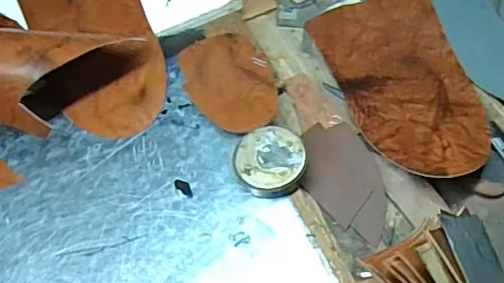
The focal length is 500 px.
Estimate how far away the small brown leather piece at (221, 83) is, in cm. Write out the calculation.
Edges: (227, 33), (228, 131)
Real size ≈ 12.1 cm
Size in pixels = sqrt((228 - 227)^2 + (131 - 33)^2) = 98 px
Distance = focal length * real size / size in pixels = 500 * 12.1 / 98 = 61.7 cm
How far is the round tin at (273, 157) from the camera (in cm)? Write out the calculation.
Edges: (232, 161), (306, 161)
Real size ≈ 8.0 cm
Size in pixels = 306 - 232 = 74 px
Distance = focal length * real size / size in pixels = 500 * 8.0 / 74 = 54.1 cm
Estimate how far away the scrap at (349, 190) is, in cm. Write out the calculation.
Edges: (302, 133), (380, 235)
Real size ≈ 14.2 cm
Size in pixels = sqrt((380 - 302)^2 + (235 - 133)^2) = 128 px
Distance = focal length * real size / size in pixels = 500 * 14.2 / 128 = 55.5 cm
